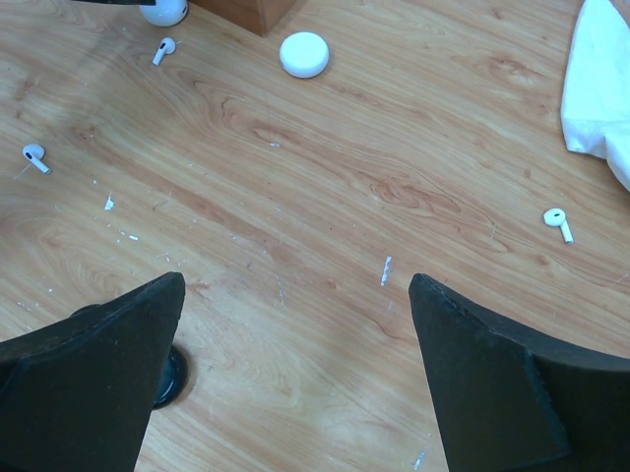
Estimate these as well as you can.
Query: Give the horizontal offset in the image from the fingertips to the white cloth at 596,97. In cm, please. Round it.
Result: right 28
Query: How far forward, along the gripper's axis, is the white stemmed earbud at 554,216 from the tips of the jaws, in cm? Round it.
Result: 14
Query: depth of the white cloth
In cm, please. Round it.
Result: 37
Query: How far laterally do the gripper fingers have to travel to be aligned with the white stemmed earbud at 554,216, in cm? Round it.
Result: right 22
